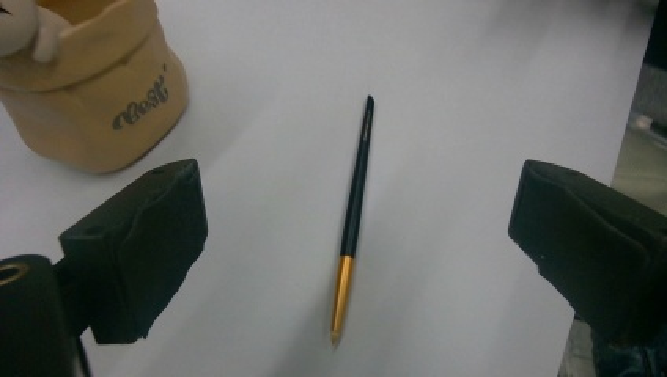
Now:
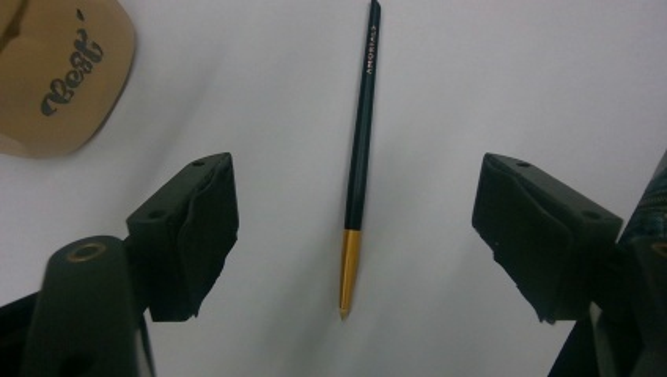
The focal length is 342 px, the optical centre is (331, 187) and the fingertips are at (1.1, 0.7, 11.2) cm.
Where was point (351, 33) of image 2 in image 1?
[352, 115]
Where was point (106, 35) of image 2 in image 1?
[173, 87]
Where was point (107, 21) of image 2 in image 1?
[177, 79]
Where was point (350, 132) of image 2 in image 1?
[348, 181]
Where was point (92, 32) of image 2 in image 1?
[166, 81]
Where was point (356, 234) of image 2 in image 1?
[350, 261]
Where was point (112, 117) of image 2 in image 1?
[153, 153]
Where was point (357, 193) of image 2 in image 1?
[354, 224]
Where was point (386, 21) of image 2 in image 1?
[379, 109]
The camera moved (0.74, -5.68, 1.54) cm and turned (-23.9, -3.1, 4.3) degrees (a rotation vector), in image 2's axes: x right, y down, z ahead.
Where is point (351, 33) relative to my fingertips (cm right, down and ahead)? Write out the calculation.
Match in image 1: (352, 115)
Lens distortion: small
Corrected for the turn = (352, 115) rotated by (23.9, 3.1, -4.3) degrees = (364, -63)
Shift in y = -63 − 33 = -96 px
Pixels from centre = -63 − 187 = -250 px
Depth = (focal length × move down − pixels from centre × move ahead) ÷ shift = (342 × (-5.68) − (-250) × 1.54) ÷ (-96) = (-1942.56 − (-385)) ÷ (-96) = -1557.56 ÷ (-96) = 16.2 cm
Right of the camera = (x − centre x) × depth ÷ focal length = (351 − 331) × 16.2 ÷ 342 = 0.9 cm
Down from the camera = (y − centre y) × depth ÷ focal length = (33 − 187) × 16.2 ÷ 342 = -7.3 cm
From the fingertips = (right, down, depth) − fingertips = (0.9, -7.3, 16.2) − (1.1, 0.7, 11.2) = (-0.2, -8.0, 5.0) cm
Between the fingers? no
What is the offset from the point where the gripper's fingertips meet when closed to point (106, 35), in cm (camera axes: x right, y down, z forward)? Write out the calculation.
Match in image 1: (173, 87)
Lens distortion: small
Corrected for the turn = (173, 87) rotated by (23.9, 3.1, -4.3) degrees = (146, -80)
Shift in y = -80 − 35 = -115 px
Pixels from centre = -80 − 187 = -267 px
Depth = (focal length × move down − pixels from centre × move ahead) ÷ shift = (342 × (-5.68) − (-267) × 1.54) ÷ (-115) = (-1942.56 − (-411.18)) ÷ (-115) = -1531.38 ÷ (-115) = 13.3 cm
Right of the camera ≈ -8.9 cm
Down from the camera ≈ -6.0 cm
From the fingertips = (right, down, depth) − fingertips = (-8.9, -6.0, 13.3) − (1.1, 0.7, 11.2) = (-10.0, -6.7, 2.1) cm
Between the fingers? no
